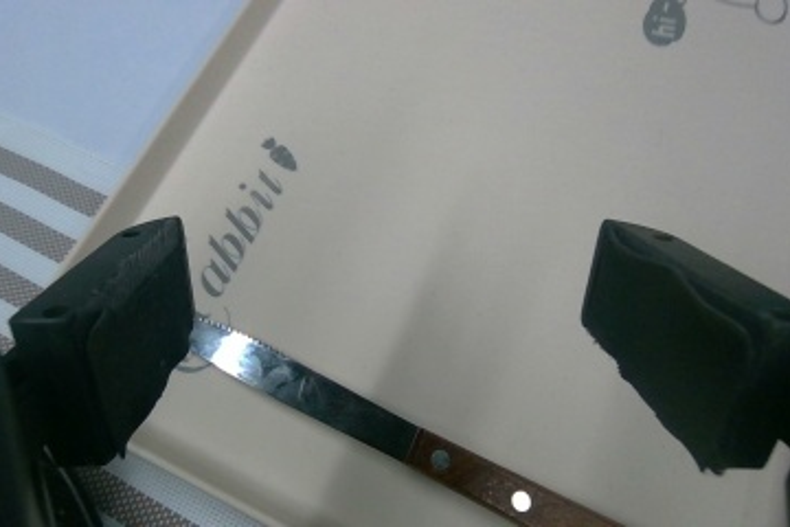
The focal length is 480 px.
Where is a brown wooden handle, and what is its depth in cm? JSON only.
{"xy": [525, 501], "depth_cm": 15.5}
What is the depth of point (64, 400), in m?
0.07
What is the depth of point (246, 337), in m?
0.18
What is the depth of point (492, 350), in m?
0.17
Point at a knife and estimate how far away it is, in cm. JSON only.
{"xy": [246, 359], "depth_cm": 17.6}
